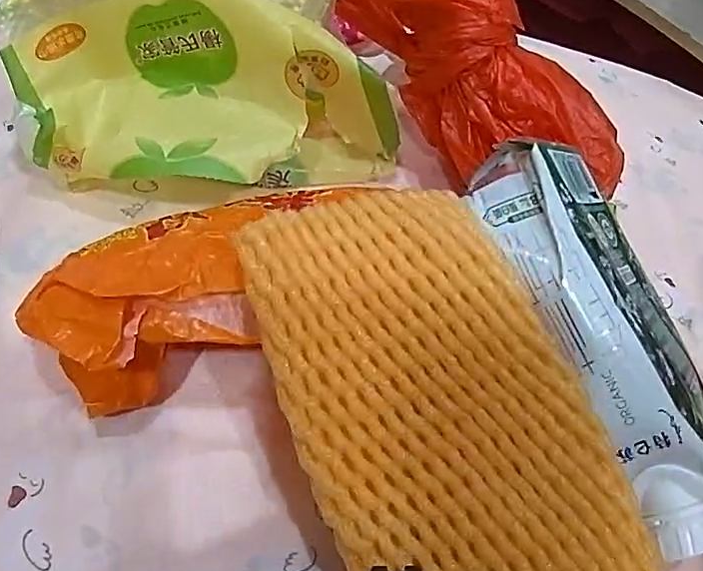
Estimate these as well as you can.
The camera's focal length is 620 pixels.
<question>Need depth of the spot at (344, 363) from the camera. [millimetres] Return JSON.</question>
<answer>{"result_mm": 140}</answer>
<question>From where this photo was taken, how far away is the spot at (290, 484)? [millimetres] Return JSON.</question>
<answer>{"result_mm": 170}</answer>
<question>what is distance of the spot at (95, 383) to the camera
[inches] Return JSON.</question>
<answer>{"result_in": 6.3}</answer>
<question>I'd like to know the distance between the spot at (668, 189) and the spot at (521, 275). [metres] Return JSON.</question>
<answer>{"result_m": 0.221}</answer>
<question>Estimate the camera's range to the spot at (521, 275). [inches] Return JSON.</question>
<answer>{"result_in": 6.2}</answer>
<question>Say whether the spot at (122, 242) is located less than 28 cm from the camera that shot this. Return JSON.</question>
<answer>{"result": true}</answer>
